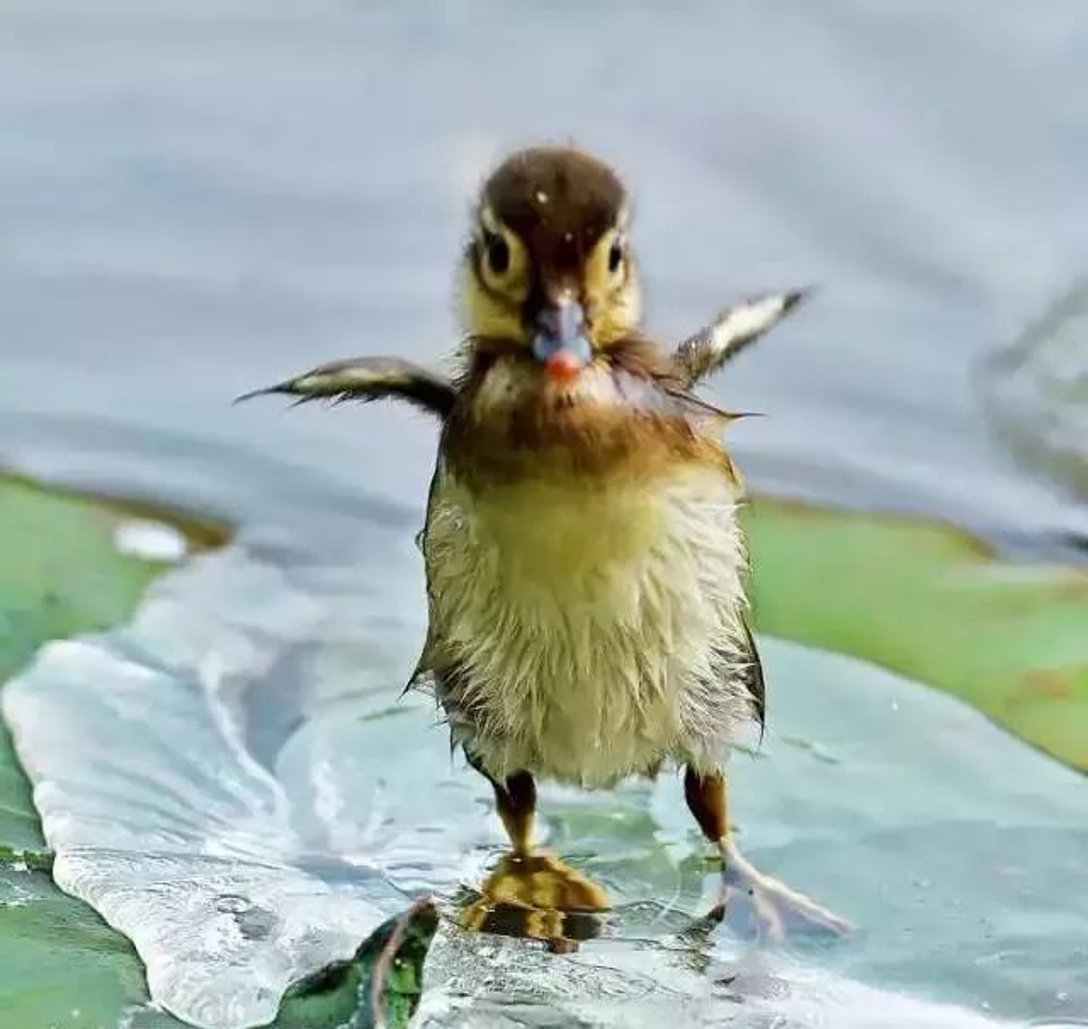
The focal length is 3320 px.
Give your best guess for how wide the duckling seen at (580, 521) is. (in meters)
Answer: 0.051 m or so.
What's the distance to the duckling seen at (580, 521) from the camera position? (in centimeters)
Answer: Maybe 51.5 cm.
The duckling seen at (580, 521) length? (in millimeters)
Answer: About 125 mm, I think.
